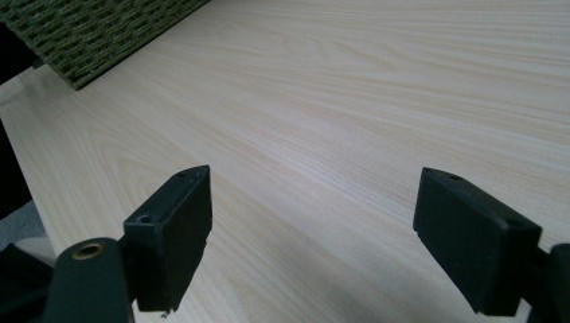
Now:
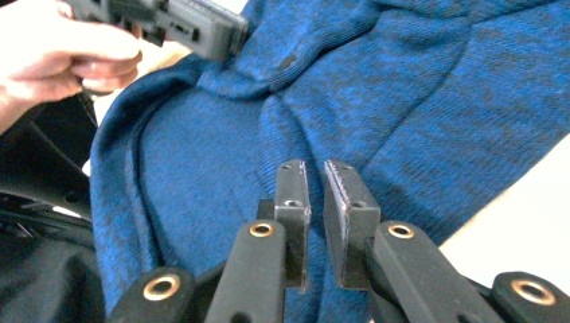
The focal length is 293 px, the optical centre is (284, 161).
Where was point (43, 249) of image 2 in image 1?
out of view
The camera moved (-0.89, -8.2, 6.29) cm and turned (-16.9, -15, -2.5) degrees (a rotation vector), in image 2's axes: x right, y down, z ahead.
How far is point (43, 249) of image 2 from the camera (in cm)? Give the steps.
In image 1: out of view, so can't triangulate
Depth ≈ 31.8 cm
